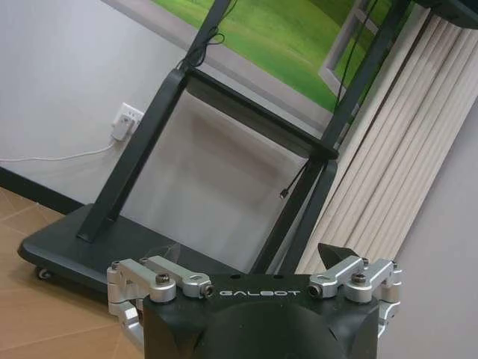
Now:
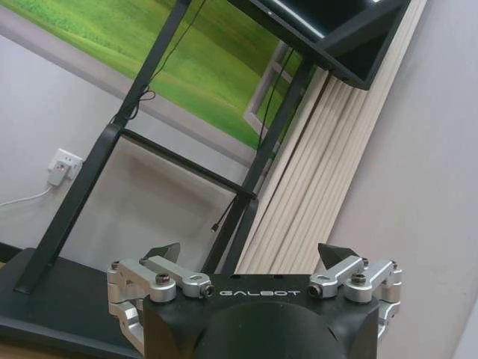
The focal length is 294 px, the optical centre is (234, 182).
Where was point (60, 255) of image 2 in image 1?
[121, 213]
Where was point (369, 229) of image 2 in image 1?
[476, 206]
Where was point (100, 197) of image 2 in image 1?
[162, 156]
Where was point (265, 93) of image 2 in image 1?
[345, 46]
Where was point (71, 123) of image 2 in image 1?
[136, 76]
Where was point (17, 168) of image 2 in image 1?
[84, 122]
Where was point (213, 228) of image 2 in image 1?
[282, 194]
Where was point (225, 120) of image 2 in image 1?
[297, 76]
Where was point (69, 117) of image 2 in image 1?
[134, 70]
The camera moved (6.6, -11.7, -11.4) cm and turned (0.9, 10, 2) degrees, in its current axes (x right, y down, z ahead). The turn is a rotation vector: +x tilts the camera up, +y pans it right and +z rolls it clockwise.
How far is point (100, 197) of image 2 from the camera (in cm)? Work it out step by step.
Match in image 1: (162, 156)
Lens distortion: small
Without the rotation = (162, 156) rotated by (-0.9, -10, -2) degrees = (104, 163)
Parallax in y = 163 - 197 = -34 px
Pixels from centre = 163 - 182 = -19 px
Depth = (focal length × move down - pixels from centre × move ahead) / parallax = (294 × (-11.7) - (-19) × (-11.4)) / (-34) = (-3439.8 - 216.6) / (-34) = -3656.4 / (-34) = 107.5 cm
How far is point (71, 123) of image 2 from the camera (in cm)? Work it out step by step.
Match in image 1: (136, 76)
Lens distortion: small
Without the rotation = (136, 76) rotated by (-0.9, -10, -2) degrees = (72, 78)
Parallax in y = 78 - 123 = -45 px
Pixels from centre = 78 - 182 = -104 px
Depth = (focal length × move down - pixels from centre × move ahead) / parallax = (294 × (-11.7) - (-104) × (-11.4)) / (-45) = (-3439.8 - 1185.6) / (-45) = -4625.4 / (-45) = 102.8 cm
